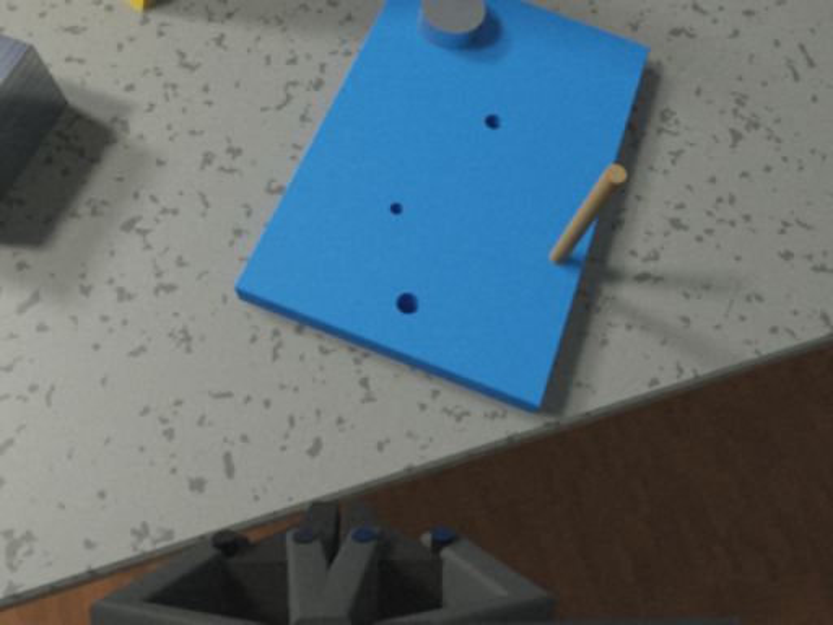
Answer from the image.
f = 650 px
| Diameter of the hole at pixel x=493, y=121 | 7 mm |
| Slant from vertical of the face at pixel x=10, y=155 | 0° |
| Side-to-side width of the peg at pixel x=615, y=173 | 6 mm |
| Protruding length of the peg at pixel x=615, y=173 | 58 mm |
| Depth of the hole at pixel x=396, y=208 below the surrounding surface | 7 mm |
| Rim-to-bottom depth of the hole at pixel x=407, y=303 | 9 mm |
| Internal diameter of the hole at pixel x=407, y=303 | 9 mm |
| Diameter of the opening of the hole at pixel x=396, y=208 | 5 mm |
